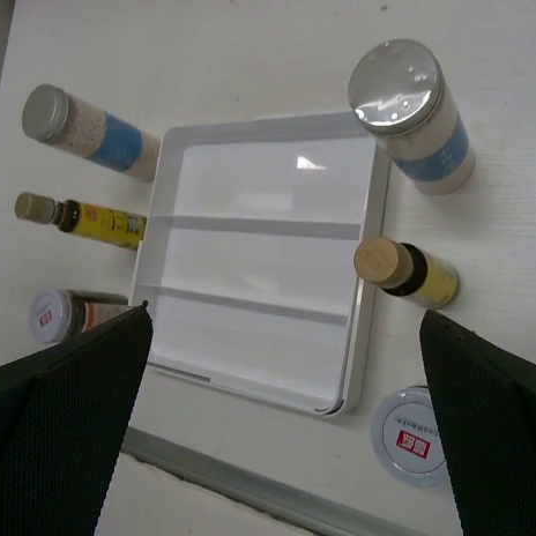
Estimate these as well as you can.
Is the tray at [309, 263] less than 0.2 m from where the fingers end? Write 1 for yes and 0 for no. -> 0
